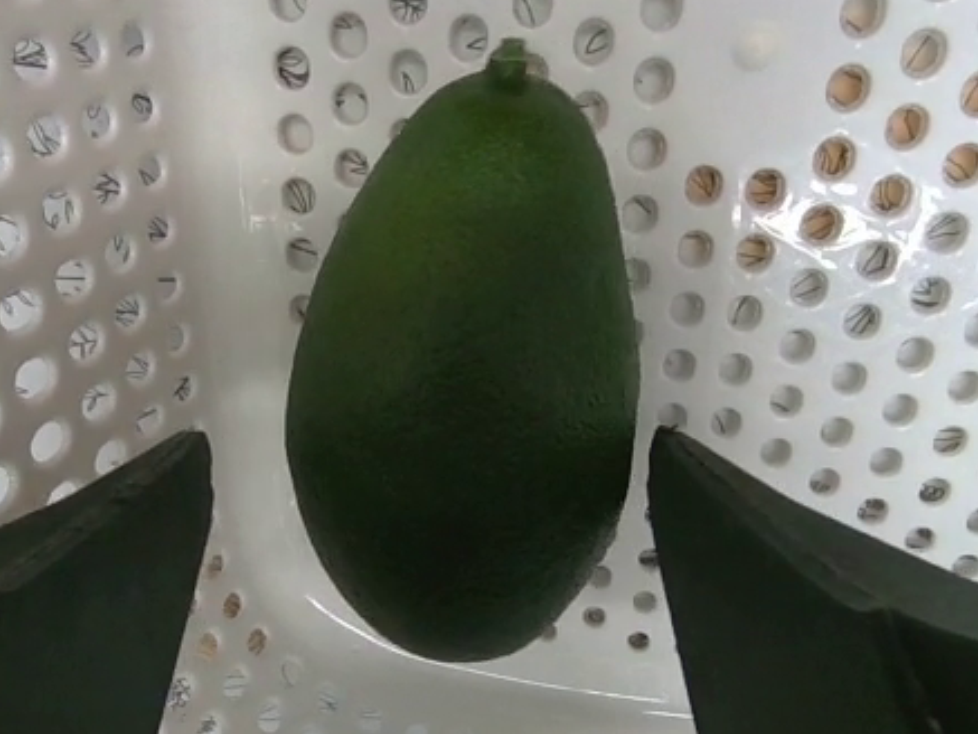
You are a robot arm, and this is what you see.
Q1. how far left or right do the fingers have to go to be in line with the avocado
I need it in inches.
A1. right 0.2 inches

Q2. How far ahead along the tool axis is the white basket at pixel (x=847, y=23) from the TCP? I need it in inches.
A2. ~2.0 inches

Q3. Is the gripper lined up with the white basket to within 2 inches? Return a boolean.
A3. false

